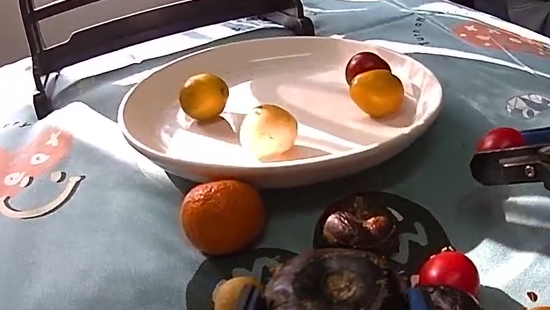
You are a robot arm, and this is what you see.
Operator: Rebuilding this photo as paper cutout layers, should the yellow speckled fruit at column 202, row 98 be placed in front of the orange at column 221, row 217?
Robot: no
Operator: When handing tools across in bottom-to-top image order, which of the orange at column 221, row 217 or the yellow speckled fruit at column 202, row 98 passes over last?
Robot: the yellow speckled fruit
